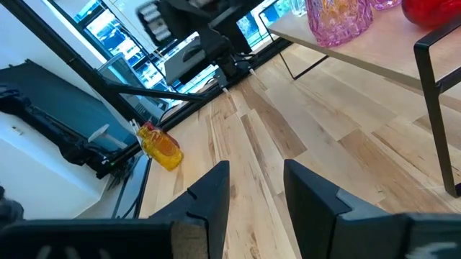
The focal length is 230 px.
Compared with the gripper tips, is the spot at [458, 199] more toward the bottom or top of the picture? The spot at [458, 199] is closer to the bottom edge than the gripper tips.
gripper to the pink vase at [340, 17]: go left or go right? Easy: right.
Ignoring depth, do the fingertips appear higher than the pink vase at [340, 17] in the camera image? No.
